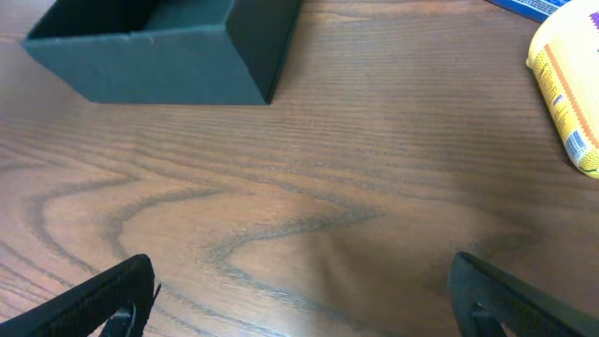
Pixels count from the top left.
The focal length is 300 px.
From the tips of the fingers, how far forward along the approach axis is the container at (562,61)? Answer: 0.100 meters.
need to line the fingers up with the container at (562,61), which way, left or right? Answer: Right.
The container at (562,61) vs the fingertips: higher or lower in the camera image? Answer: Higher.
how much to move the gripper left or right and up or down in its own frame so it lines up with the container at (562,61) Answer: 0.143 meters to the right, 0.056 meters up.
